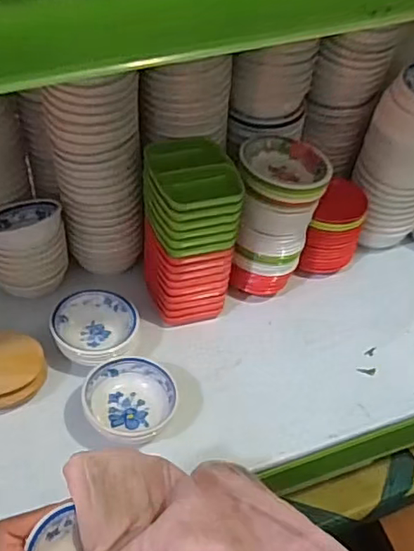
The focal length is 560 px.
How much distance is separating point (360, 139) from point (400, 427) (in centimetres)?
32.3

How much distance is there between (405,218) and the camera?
2.330ft

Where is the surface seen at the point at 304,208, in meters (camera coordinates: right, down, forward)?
(0.092, -0.058, 0.595)

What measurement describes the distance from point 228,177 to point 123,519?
0.336 metres

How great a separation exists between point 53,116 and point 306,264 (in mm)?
323

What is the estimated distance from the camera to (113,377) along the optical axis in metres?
0.520

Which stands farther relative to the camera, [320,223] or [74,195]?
[320,223]

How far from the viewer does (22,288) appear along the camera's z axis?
60.1cm

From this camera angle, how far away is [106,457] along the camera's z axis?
330 mm

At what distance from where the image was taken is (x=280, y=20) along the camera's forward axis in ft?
1.219

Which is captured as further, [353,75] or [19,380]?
[353,75]

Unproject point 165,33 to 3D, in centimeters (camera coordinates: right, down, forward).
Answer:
(-2.8, -13.5, 36.8)

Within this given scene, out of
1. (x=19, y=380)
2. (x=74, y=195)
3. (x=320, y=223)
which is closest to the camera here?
(x=19, y=380)

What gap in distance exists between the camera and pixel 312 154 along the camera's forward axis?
0.617 meters

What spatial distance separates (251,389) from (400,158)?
11.12 inches

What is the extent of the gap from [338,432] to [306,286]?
0.679ft

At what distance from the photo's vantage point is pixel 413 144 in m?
0.633

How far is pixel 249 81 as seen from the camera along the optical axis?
2.020 feet

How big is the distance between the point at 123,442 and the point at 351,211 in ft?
1.200

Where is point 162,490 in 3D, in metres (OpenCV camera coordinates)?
(-0.030, 0.146, 0.354)

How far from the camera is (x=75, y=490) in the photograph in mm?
305

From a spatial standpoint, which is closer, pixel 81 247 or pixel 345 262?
pixel 81 247

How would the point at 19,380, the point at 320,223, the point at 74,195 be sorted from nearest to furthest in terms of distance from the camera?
the point at 19,380 < the point at 74,195 < the point at 320,223
